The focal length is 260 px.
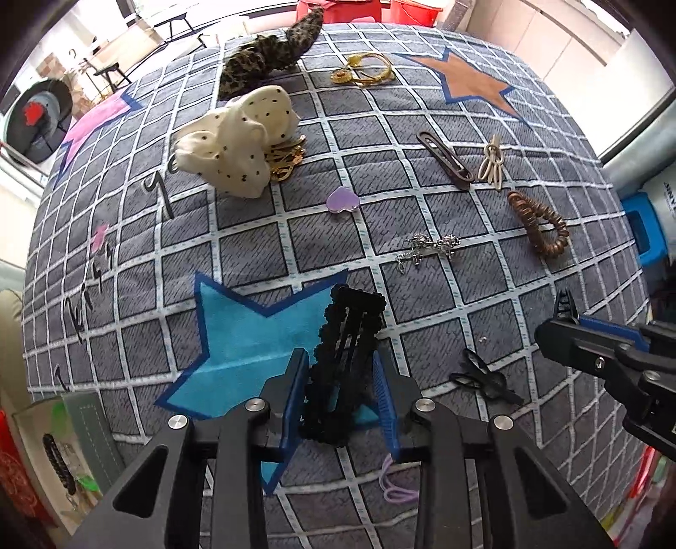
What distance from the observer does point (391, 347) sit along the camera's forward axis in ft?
0.491

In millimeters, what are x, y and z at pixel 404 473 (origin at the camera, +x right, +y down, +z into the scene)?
(41, 119, 133)

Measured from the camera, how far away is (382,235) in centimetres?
16.3

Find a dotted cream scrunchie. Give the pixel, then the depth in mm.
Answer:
[239, 142], 109 mm

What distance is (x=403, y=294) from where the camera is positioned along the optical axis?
15.6cm

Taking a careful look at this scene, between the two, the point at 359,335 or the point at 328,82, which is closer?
the point at 359,335

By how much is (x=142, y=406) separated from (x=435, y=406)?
18.7 centimetres

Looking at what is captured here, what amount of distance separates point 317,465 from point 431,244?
0.521 ft

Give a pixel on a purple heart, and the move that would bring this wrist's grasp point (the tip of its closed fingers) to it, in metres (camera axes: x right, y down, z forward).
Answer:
(342, 201), offset (0.001, -0.093, 0.036)

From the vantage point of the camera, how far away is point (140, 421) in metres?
0.129

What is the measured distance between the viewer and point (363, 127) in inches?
7.15

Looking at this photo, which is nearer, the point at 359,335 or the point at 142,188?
the point at 359,335

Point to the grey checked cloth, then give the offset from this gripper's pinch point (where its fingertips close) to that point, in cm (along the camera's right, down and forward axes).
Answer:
(254,237), offset (-5.6, -6.8, 2.8)

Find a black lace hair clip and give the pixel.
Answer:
[344, 351]

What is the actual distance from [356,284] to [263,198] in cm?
8.6

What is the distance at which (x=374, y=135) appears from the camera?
0.592 ft

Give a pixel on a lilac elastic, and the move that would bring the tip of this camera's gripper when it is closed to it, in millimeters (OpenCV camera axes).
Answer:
[393, 489], offset (34, 96, 0)

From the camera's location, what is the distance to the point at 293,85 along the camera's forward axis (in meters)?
0.192

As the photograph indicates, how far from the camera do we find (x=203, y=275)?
153mm

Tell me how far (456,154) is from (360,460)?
9.35 inches

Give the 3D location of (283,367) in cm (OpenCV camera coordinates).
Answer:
(-3.3, 4.6, 14.4)

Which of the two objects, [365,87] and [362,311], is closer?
[362,311]

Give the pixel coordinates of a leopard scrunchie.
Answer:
(266,55)
